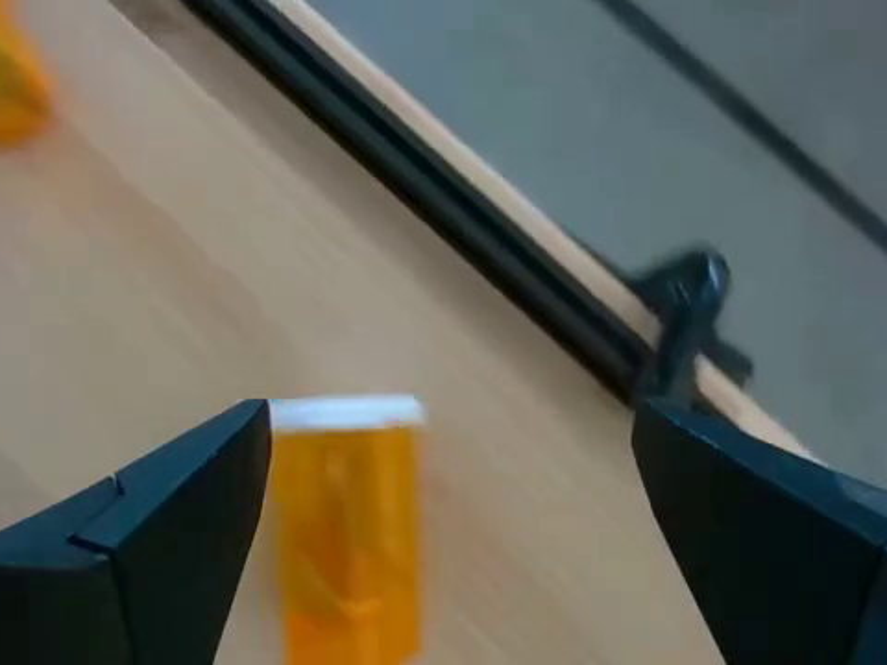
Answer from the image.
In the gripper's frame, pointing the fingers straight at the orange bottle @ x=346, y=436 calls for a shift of 3.4 centimeters to the left and 5.1 centimeters down.
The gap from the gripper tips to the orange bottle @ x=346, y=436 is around 10.8 centimeters.
